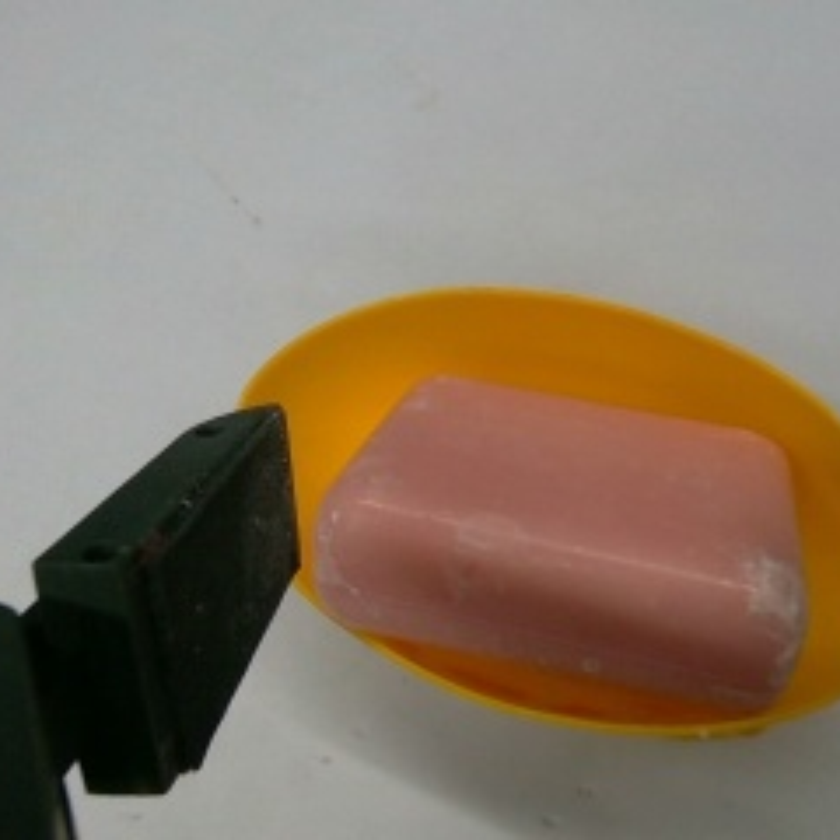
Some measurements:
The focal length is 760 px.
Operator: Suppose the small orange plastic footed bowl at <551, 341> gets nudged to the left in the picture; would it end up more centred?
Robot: yes
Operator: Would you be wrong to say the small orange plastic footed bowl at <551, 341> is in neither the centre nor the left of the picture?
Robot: no
